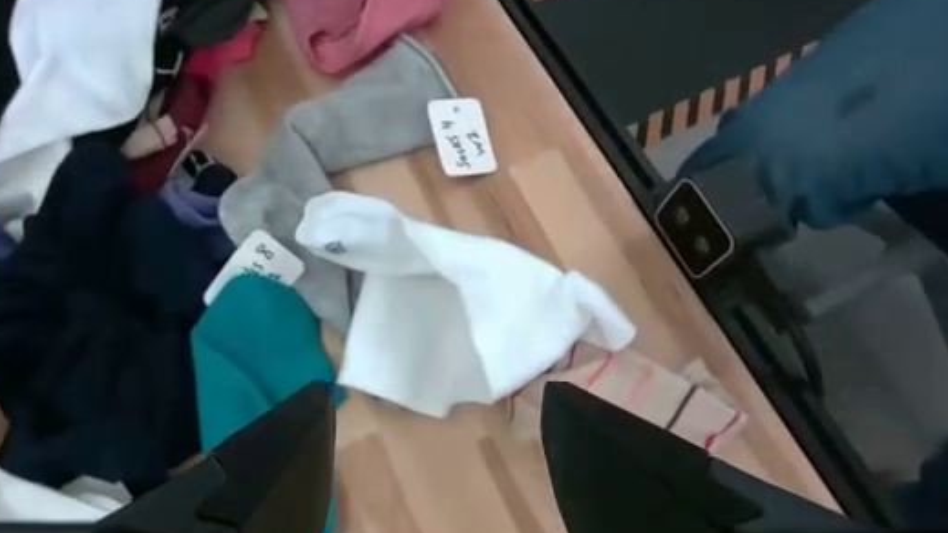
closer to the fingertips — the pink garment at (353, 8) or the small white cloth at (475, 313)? The small white cloth.
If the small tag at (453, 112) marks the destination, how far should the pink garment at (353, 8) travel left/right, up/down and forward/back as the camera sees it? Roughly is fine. Right by 6 centimeters, down by 8 centimeters, back by 3 centimeters.
